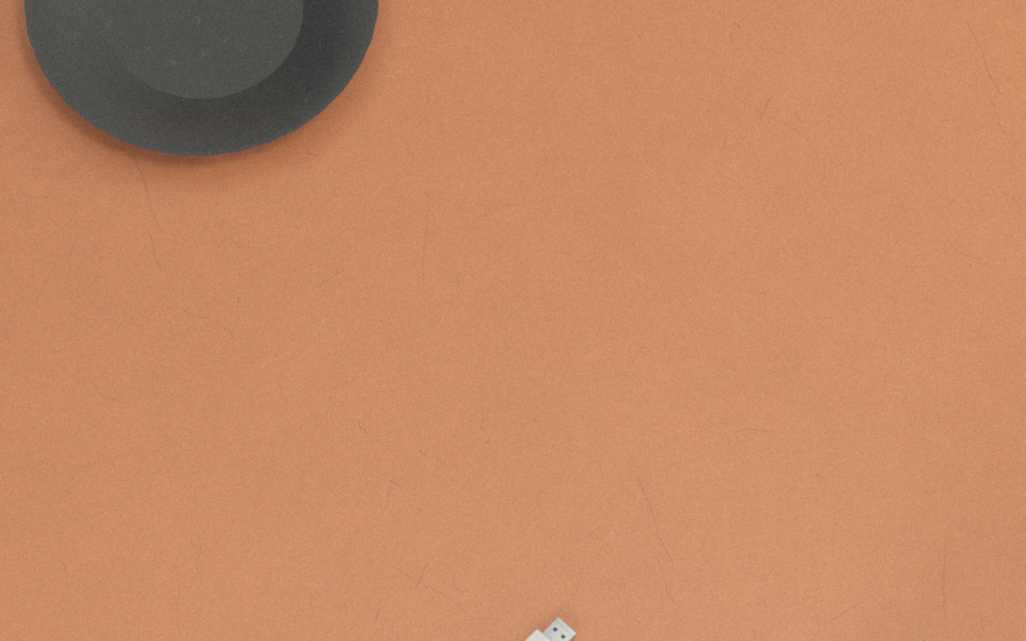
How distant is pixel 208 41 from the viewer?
6.081 ft

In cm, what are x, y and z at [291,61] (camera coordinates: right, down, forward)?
(-11.2, -13.1, 184.8)

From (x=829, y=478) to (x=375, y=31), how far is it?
12.97 inches

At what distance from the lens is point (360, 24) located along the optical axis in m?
1.844

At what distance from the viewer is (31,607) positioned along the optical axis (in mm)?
1739

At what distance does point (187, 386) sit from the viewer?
5.853ft

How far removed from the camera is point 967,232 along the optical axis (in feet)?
5.979

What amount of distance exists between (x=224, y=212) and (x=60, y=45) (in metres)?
0.121

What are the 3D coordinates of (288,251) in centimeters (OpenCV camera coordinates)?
(-11.1, -3.4, 181.3)

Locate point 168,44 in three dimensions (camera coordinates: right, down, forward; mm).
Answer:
(-175, -140, 1852)

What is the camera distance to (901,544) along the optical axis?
5.766 feet

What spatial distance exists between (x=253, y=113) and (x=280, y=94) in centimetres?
1.8

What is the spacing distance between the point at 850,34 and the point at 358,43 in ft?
0.826

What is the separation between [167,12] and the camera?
6.101 ft

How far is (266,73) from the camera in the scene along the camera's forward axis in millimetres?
1847

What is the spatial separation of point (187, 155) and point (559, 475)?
0.807 feet

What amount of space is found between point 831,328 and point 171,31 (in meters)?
0.368

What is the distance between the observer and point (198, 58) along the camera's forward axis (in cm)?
184.9
